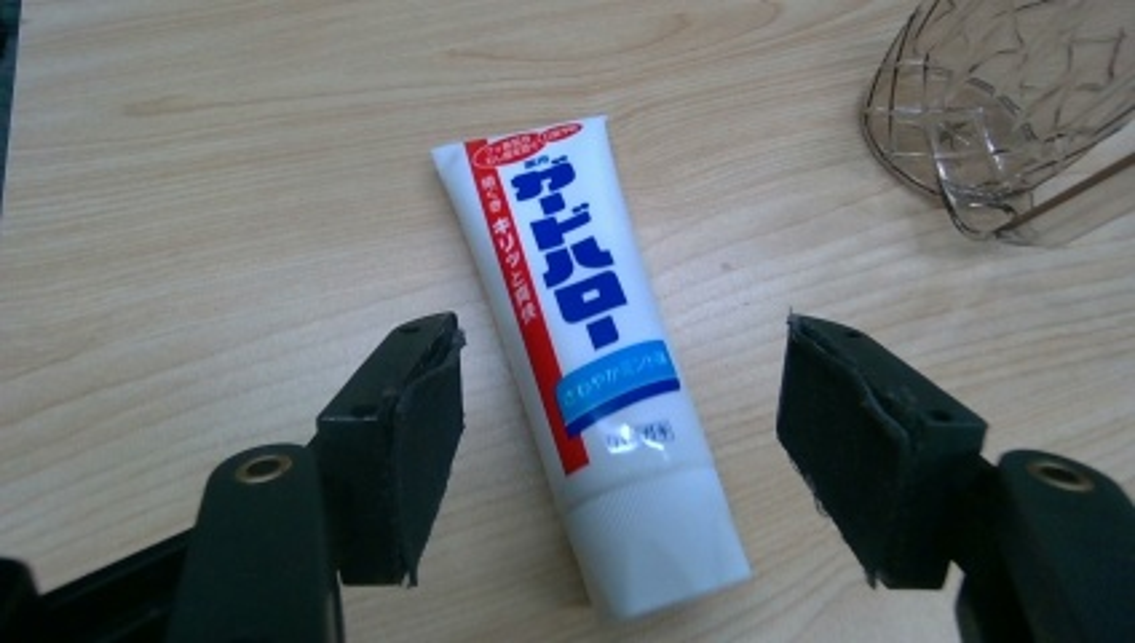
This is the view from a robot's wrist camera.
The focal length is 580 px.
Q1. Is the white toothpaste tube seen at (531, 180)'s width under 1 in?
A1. no

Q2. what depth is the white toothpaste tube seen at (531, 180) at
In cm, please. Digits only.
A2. 17.7

